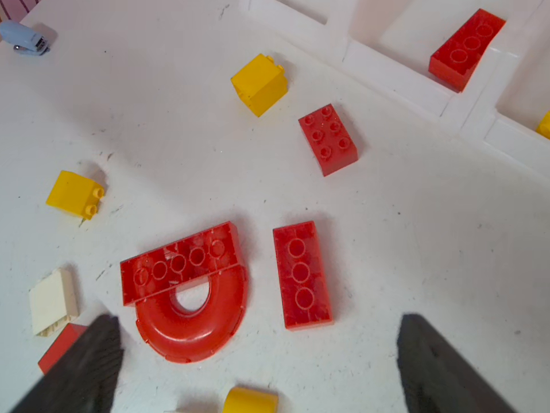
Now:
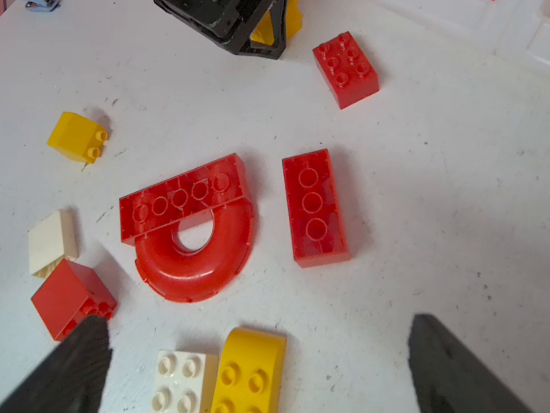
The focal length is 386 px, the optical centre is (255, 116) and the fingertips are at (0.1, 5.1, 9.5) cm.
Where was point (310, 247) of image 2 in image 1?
[299, 314]
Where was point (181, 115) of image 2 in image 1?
[175, 174]
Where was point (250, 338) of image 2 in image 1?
[246, 398]
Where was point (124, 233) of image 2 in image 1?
[126, 297]
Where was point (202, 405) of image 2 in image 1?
out of view
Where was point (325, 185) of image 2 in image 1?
[311, 256]
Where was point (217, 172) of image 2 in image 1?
[213, 238]
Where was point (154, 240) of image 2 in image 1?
[154, 302]
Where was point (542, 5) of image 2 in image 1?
[496, 104]
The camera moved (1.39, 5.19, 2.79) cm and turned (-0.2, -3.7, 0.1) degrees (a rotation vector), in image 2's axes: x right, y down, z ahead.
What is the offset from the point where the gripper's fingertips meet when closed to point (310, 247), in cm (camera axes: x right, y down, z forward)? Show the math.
Match in image 1: (299, 314)
Lens distortion: small, but non-square pixels can throw off triangulation
Depth ≈ 23.6 cm
Right of the camera ≈ 3.4 cm
Down from the camera ≈ 7.5 cm
Offset = (right, down, depth) − fingertips = (3.4, 7.5, 23.6) − (0.1, 5.1, 9.5) = (3.3, 2.4, 14.1) cm
Would closing now pinch that exact spot? no
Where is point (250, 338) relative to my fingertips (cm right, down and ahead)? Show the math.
Match in image 1: (246, 398)
Lens distortion: small, but non-square pixels can throw off triangulation
Depth ≈ 22.8 cm
Right of the camera ≈ -0.3 cm
Down from the camera ≈ 12.2 cm
Offset = (right, down, depth) − fingertips = (-0.3, 12.2, 22.8) − (0.1, 5.1, 9.5) = (-0.4, 7.1, 13.3) cm
Would closing now pinch that exact spot? no
